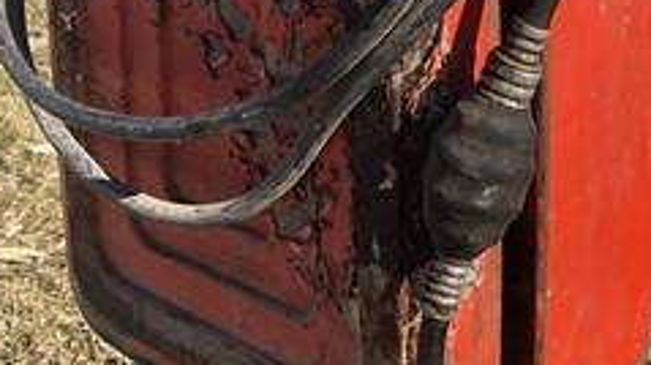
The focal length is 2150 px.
Verify: width of the hose connector near [486, 153] > 0.1 meters? Answer: No
The tank side panel near [606, 113] — depth? In meters, please. Round it. Answer: 1.16 meters from the camera.
